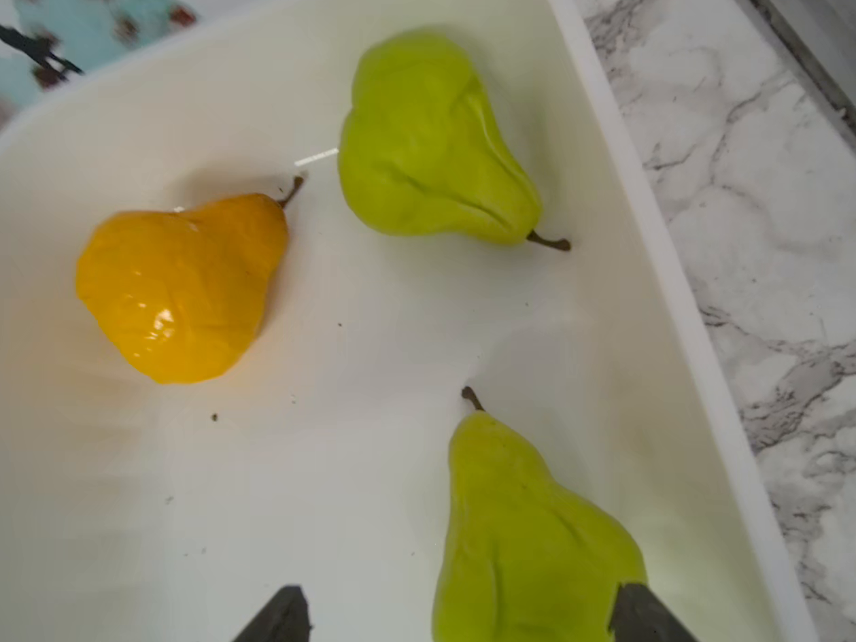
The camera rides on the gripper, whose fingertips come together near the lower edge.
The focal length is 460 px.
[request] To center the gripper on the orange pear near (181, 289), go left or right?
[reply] left
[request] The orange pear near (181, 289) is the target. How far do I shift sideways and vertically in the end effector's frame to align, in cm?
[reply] 10.2 cm to the left / 3.2 cm up
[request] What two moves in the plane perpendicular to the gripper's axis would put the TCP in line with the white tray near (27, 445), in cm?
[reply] 16.7 cm to the left / 2.1 cm down
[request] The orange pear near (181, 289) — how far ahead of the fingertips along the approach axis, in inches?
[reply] 4.0 in
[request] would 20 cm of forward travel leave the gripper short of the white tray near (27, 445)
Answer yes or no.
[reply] no
